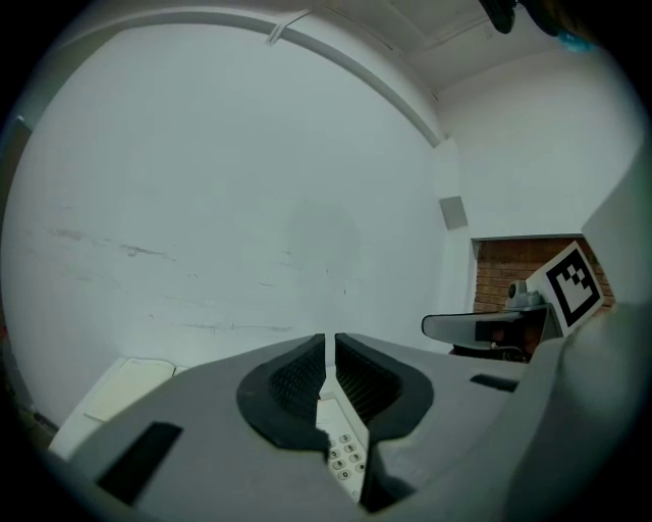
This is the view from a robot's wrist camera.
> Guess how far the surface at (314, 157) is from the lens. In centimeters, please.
43.1 cm.
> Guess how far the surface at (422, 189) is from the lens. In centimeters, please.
75.2 cm.
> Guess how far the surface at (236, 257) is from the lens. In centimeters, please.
33.9 cm.
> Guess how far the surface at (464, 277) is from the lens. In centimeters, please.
81.0 cm.
